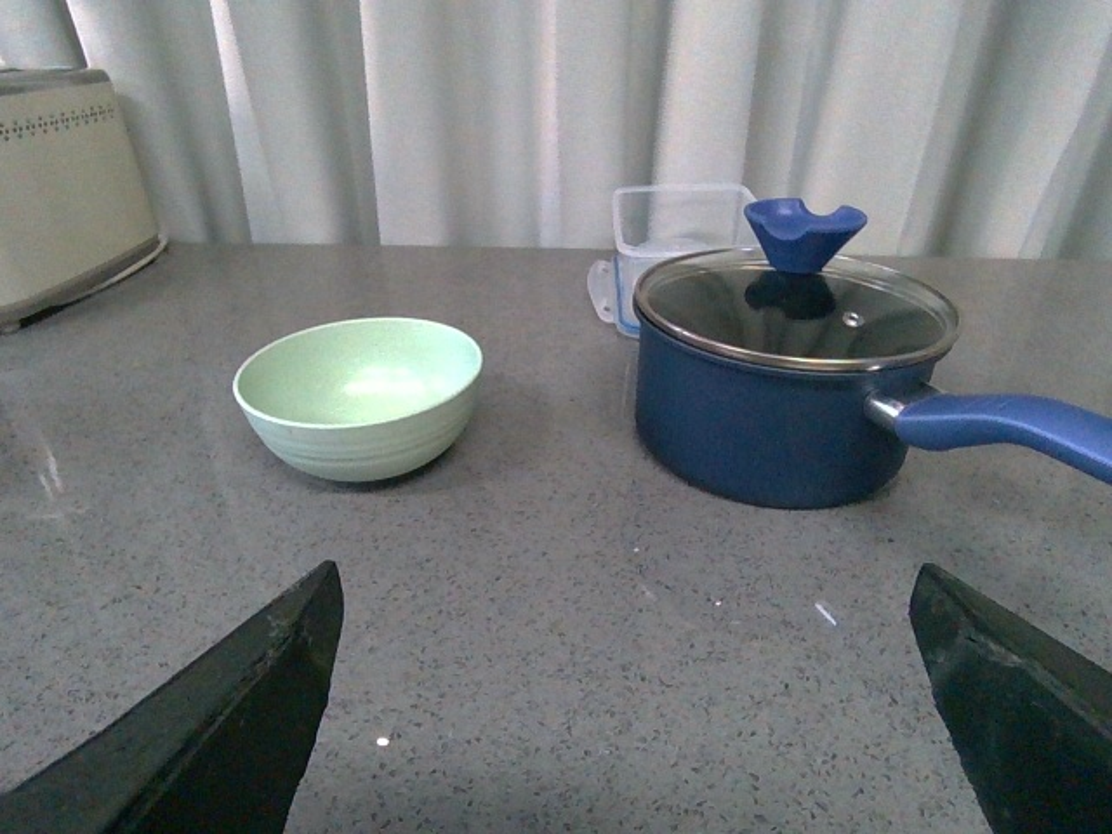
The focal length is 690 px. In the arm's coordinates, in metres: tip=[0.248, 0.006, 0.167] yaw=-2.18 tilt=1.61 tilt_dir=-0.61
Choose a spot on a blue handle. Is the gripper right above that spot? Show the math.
Blue handle: at (1067, 433)
Going straight down, the gripper lands: below the image
Error right in the image ≈ 0.178 m
Error up in the image ≈ 0.145 m
Image right, in the arm's axes = (cos(yaw), sin(yaw)) = (cos(-2.18), sin(-2.18)) = (-0.572, -0.820)
Image up, in the arm's axes = (-sin(yaw), cos(yaw)) = (0.820, -0.572)
Move = error right × image right + error up × image up = 0.178 × (-0.572, -0.820) + 0.145 × (0.820, -0.572) = (0.017, -0.229) m
Goal = tip + move = (0.248, 0.006) + (0.017, -0.229) = (0.265, -0.223) m
Distance to move = √(0.017² + (-0.229)²) = 0.230 m
Lined up (within 0.02 m)? 0.230 ≥ 0.02, so no
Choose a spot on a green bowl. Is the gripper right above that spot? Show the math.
Green bowl: at (360, 398)
Going straight down, the gripper lands: below the image
Error right in the image ≈ -0.138 m
Error up in the image ≈ 0.317 m
Image right, in the arm's axes = (cos(yaw), sin(yaw)) = (cos(-2.18), sin(-2.18)) = (-0.572, -0.820)
Image up, in the arm's axes = (-sin(yaw), cos(yaw)) = (0.820, -0.572)
Move = error right × image right + error up × image up = -0.138 × (-0.572, -0.820) + 0.317 × (0.820, -0.572) = (0.339, -0.068) m
Goal = tip + move = (0.248, 0.006) + (0.339, -0.068) = (0.587, -0.062) m
Distance to move = √(0.339² + (-0.068)²) = 0.346 m
Lined up (within 0.02 m)? 0.346 ≥ 0.02, so no
